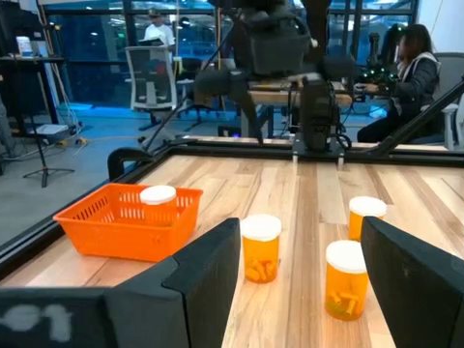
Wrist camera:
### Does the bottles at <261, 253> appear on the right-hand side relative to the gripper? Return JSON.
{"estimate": false}

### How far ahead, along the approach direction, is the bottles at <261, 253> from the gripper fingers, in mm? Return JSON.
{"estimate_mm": 192}

